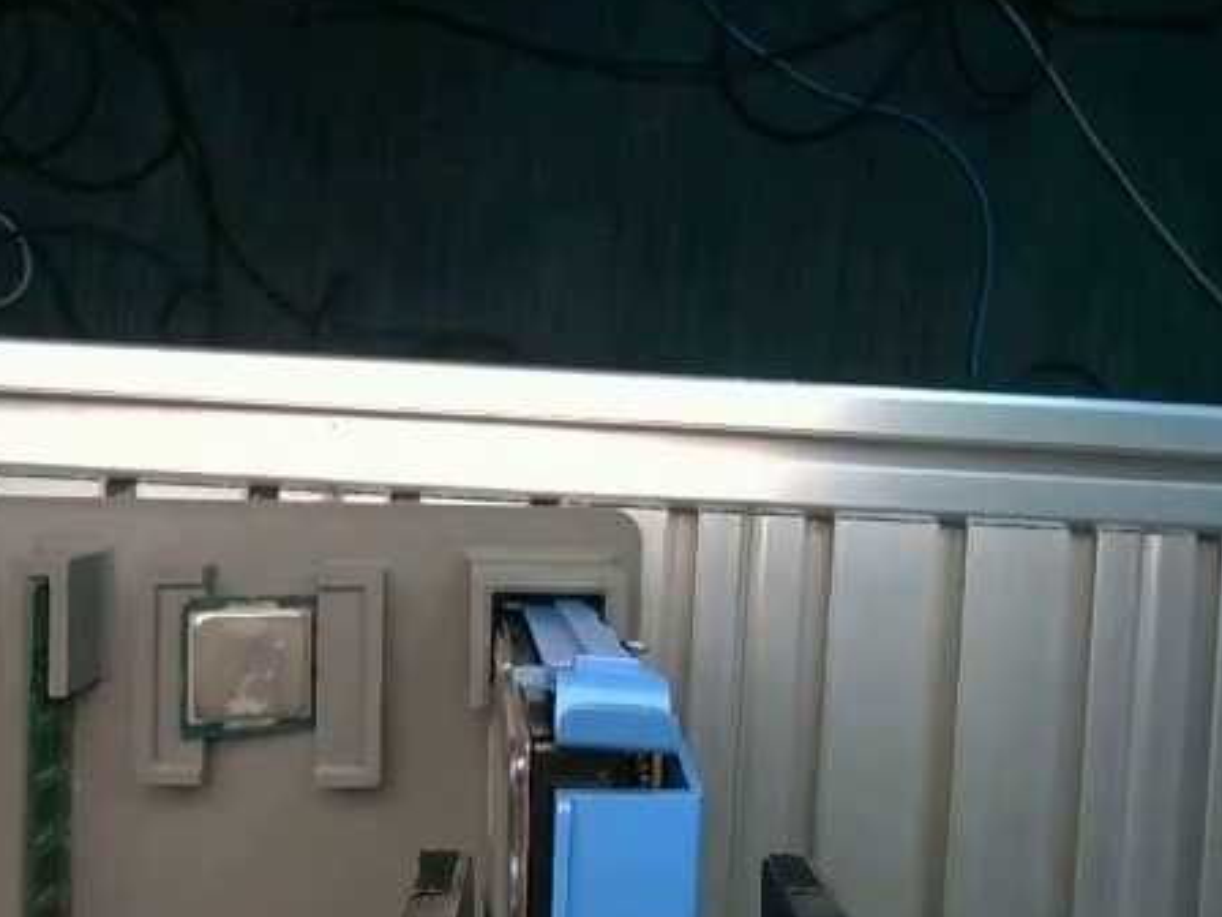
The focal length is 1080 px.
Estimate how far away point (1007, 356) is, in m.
1.156
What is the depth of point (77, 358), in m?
0.300
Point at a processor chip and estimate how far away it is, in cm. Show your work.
Pixel: (252, 648)
Edges: (248, 601), (248, 735)
Size in pixels = 735 - 601 = 134 px
True size ~ 3.6 cm
Distance from the camera = focal length * true size / size in pixels = 1080 * 3.6 / 134 = 29.0 cm
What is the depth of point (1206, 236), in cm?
116.4
